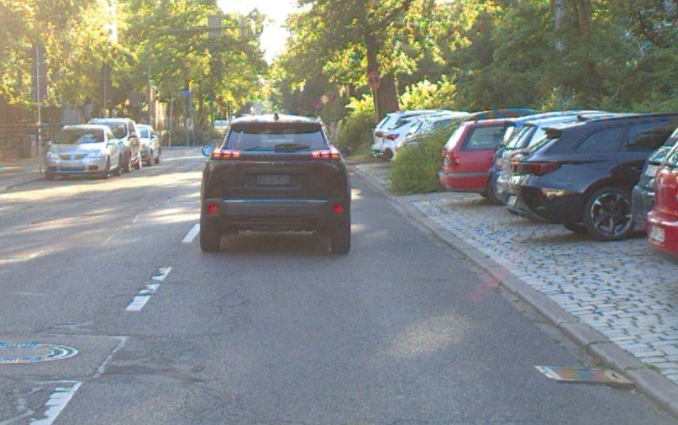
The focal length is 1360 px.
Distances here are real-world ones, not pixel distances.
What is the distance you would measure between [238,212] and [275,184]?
503 mm

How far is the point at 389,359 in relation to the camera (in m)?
8.77

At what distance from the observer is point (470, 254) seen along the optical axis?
53.3 feet

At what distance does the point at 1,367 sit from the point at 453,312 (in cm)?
417

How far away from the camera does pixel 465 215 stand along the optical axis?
22.0 m

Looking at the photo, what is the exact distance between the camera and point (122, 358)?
8.55 metres

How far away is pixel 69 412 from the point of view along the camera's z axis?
6956 mm

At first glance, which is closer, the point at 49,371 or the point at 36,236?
the point at 49,371

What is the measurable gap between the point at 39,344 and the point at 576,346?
3.82 meters

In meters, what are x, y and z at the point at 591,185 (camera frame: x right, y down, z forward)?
(3.03, -0.31, 16.39)

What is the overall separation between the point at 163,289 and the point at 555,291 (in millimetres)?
3569

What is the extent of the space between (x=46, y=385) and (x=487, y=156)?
1702 centimetres

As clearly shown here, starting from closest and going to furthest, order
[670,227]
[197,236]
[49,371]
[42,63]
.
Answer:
[49,371]
[670,227]
[197,236]
[42,63]

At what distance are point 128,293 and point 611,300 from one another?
4137 millimetres

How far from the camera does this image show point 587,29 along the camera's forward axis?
34.7m

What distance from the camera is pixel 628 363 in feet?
29.5

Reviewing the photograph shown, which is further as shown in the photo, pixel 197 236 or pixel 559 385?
pixel 197 236

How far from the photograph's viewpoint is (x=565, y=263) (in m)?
14.2

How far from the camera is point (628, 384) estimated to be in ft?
28.0

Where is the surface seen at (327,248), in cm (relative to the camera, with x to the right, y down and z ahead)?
(-14, 40, 1609)

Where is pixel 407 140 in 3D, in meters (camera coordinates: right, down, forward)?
(1.57, -1.55, 31.03)

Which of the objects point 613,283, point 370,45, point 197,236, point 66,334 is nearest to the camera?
point 66,334

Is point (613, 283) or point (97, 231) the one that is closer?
point (613, 283)
